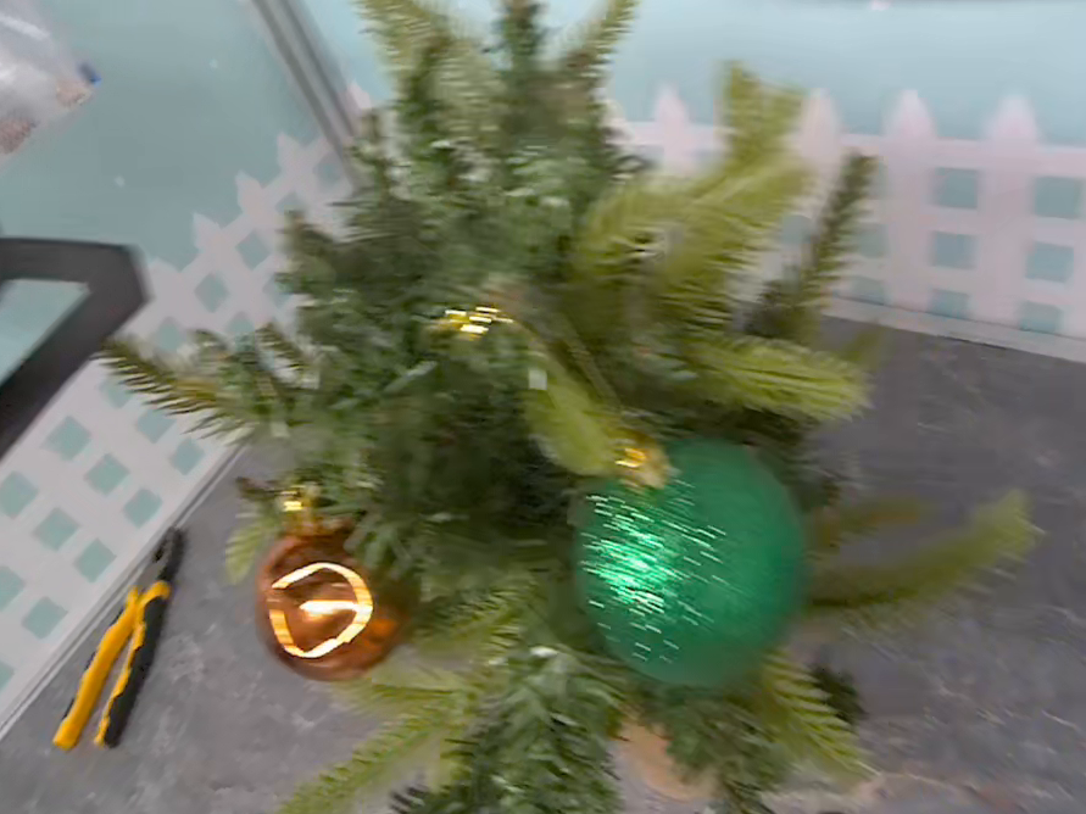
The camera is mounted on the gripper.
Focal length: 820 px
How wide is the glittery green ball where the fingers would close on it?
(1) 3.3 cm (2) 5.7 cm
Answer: (2)
